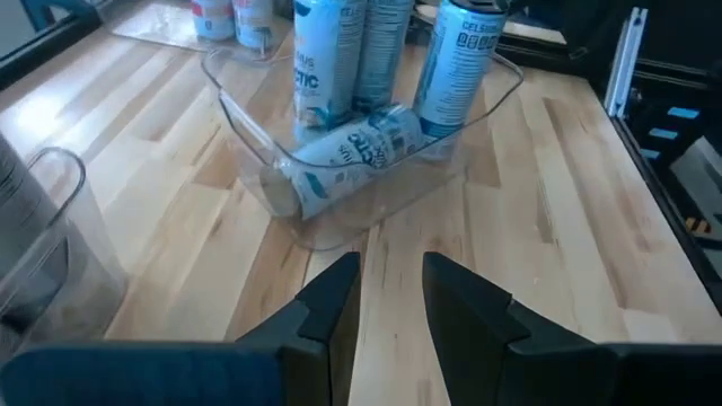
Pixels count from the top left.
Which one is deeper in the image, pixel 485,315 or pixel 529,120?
Pixel 529,120 is further.
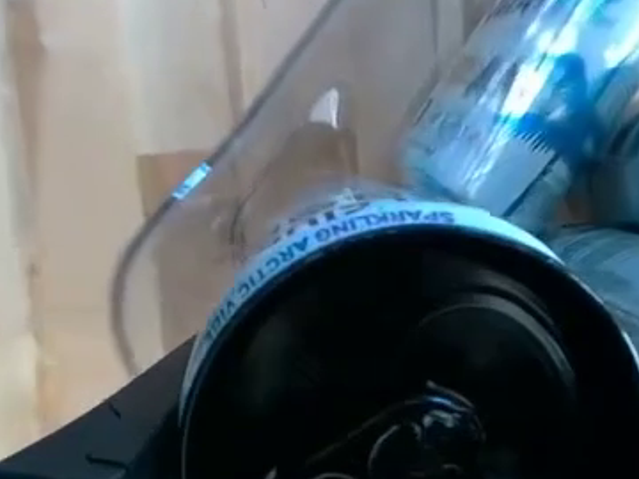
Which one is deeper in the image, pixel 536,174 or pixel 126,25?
Pixel 126,25 is further.
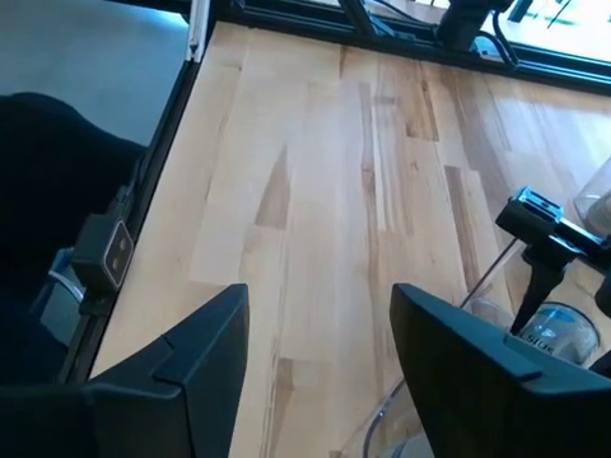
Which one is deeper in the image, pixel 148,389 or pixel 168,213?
Pixel 168,213 is further.
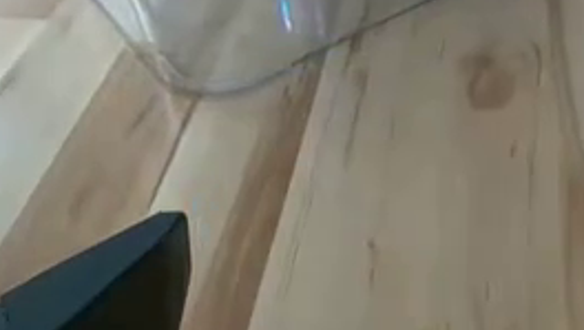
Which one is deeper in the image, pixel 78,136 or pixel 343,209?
Pixel 78,136 is further.
